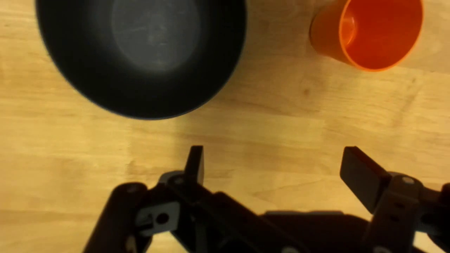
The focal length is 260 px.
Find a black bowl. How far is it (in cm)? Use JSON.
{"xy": [147, 56], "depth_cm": 28.2}
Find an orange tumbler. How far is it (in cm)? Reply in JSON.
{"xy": [372, 35], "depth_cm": 27.6}
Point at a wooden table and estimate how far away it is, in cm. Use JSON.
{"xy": [52, 157], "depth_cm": 30.8}
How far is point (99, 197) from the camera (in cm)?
32.8
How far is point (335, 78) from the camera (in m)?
0.316
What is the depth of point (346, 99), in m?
0.325
